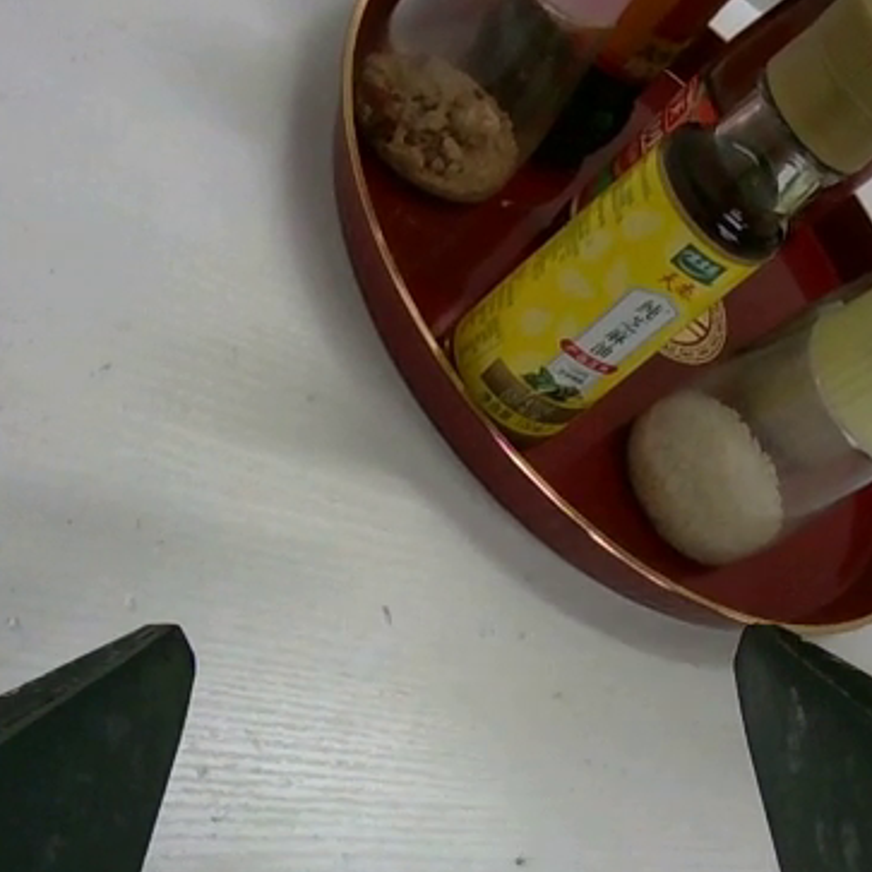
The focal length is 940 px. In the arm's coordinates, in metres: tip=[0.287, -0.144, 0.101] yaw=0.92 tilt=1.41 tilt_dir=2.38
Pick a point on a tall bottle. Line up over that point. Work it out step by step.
Tall bottle: pixel (707, 205)
Spot straight below the gripper: (249, 766)
Error right in the image ~ 0.046 m
Error up in the image ~ 0.106 m
Image right, in the arm's axes = (cos(yaw), sin(yaw)) = (cos(0.92), sin(0.92)) = (0.606, 0.796)
Image up, in the arm's axes = (-sin(yaw), cos(yaw)) = (-0.796, 0.606)
Move = error right * image right + error up * image up = 0.046 * (0.606, 0.796) + 0.106 * (-0.796, 0.606) = (-0.057, 0.101) m
New position = tip + move = (0.287, -0.144) + (-0.057, 0.101) = (0.230, -0.043) m
Length of the move = sqrt((-0.057)**2 + 0.101**2) = 0.116 m
Lined up before the move (within 0.02 m)? 0.116 >= 0.02, so no
